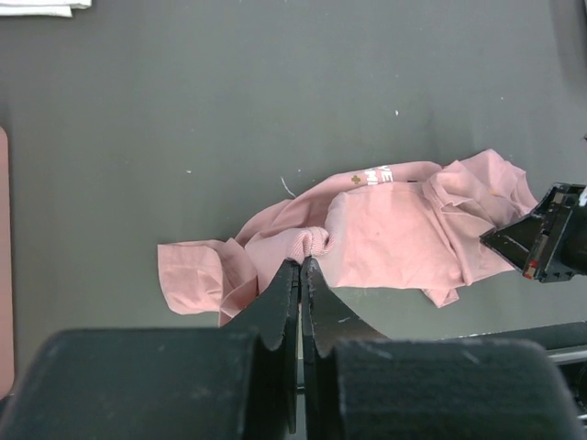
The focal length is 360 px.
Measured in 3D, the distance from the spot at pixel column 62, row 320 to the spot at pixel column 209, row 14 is 39.1 cm.
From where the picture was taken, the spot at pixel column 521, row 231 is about 39.2 cm away.
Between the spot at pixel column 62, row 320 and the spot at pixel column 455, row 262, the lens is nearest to the spot at pixel column 62, row 320.
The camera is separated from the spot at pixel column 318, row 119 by 45.3 cm.
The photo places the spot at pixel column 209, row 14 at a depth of 43.5 cm.
